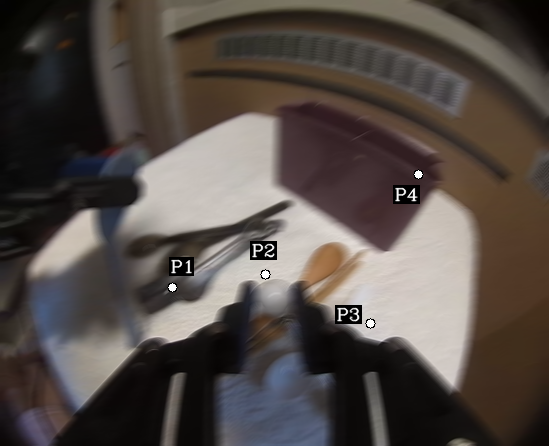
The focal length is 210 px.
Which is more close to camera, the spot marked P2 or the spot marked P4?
spot marked P4
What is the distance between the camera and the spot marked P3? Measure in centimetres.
16.5
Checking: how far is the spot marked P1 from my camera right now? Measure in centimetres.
17.7
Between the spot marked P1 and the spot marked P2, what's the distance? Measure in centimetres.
8.9
